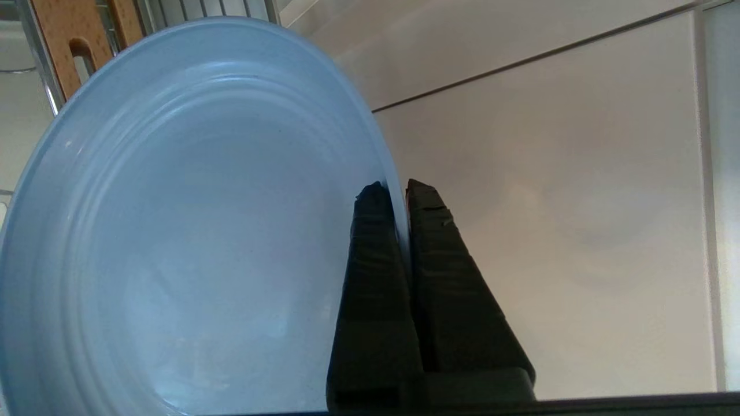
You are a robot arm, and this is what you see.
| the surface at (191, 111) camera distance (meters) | 0.193 |
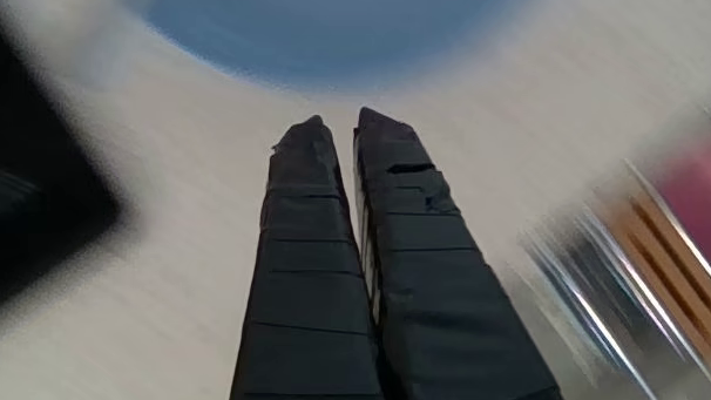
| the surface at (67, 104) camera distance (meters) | 0.310 |
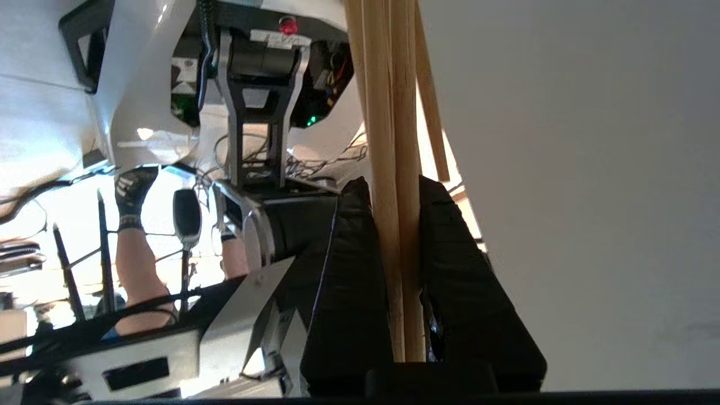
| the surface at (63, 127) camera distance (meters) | 1.016 |
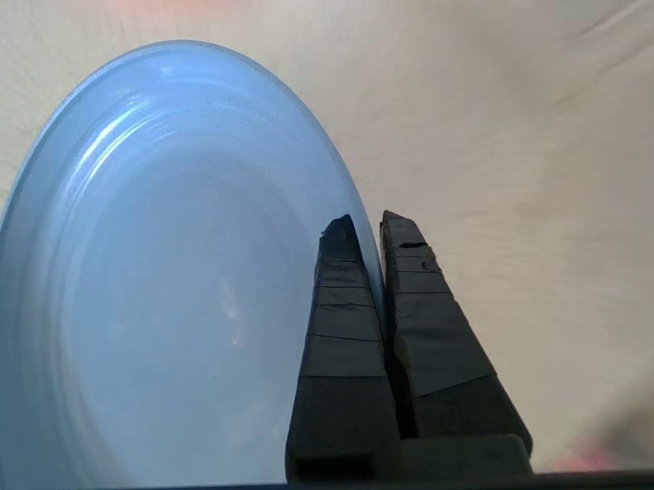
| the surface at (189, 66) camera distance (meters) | 0.169 |
